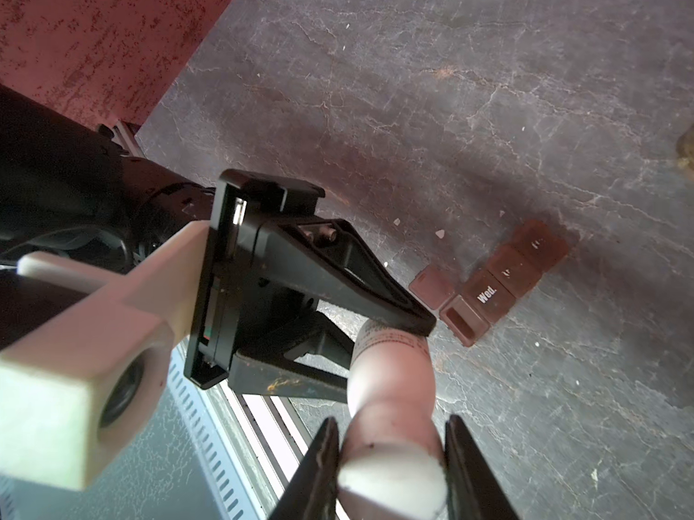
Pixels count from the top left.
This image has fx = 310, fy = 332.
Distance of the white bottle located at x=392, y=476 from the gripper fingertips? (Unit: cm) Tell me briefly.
Looks like 1.2 centimeters.
